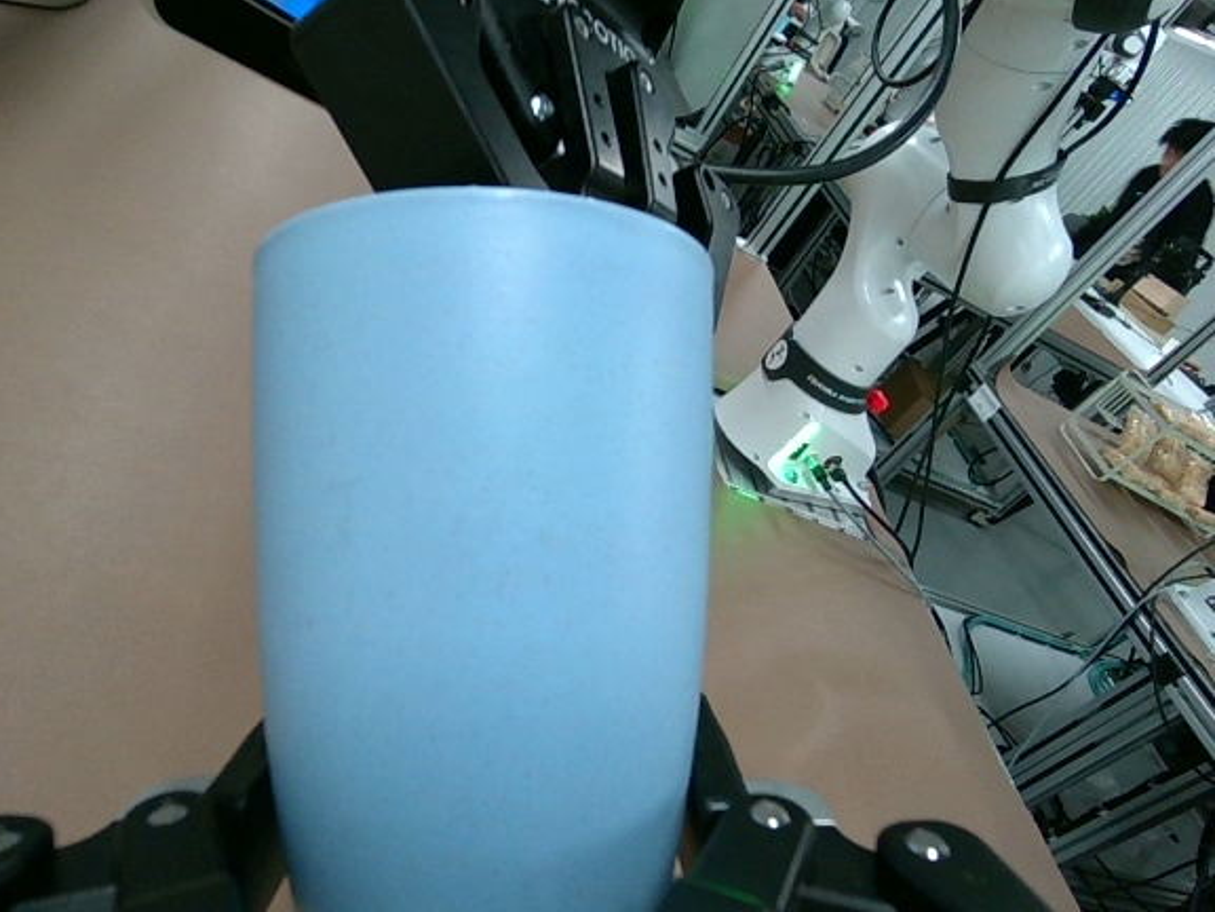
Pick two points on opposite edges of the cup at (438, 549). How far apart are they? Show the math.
True size ≈ 6.5 cm
Endpoints: (258, 549), (707, 549)
Apparent size = 707 - 258 = 449 px
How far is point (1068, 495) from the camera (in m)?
1.73
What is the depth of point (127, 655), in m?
0.48
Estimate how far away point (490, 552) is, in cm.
10.3
